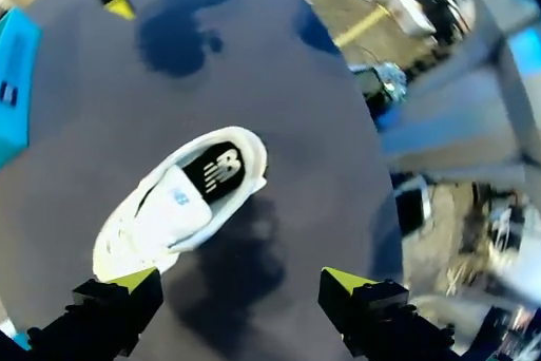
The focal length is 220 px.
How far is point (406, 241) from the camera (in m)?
1.144
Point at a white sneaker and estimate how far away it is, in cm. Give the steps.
Pixel: (188, 196)
Edges: (148, 175), (206, 238)
Span in pixels = sqrt((206 - 148)^2 + (238 - 175)^2) = 86 px
True span: about 9.1 cm
Distance from the camera = focal length * true span / span in pixels = 220 * 9.1 / 86 = 23.3 cm
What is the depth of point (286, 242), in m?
0.320
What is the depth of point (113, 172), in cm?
30.4
